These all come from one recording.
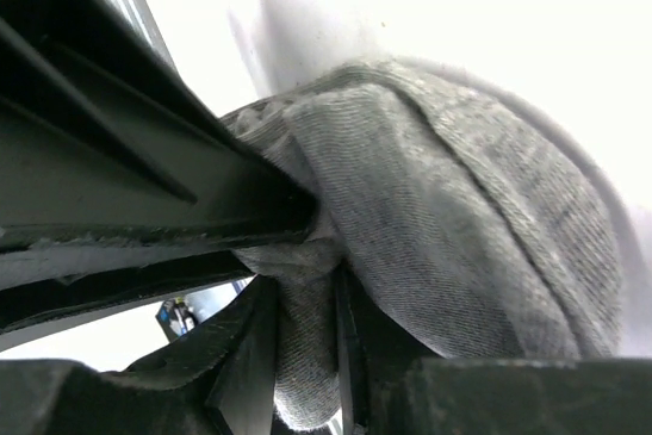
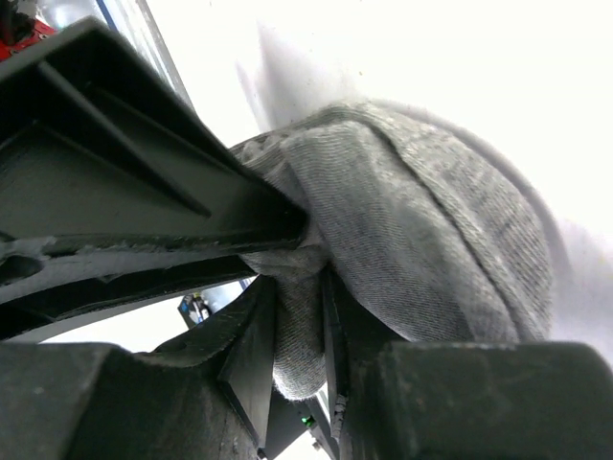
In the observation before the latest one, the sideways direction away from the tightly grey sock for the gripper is left.
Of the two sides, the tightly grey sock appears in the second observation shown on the right.
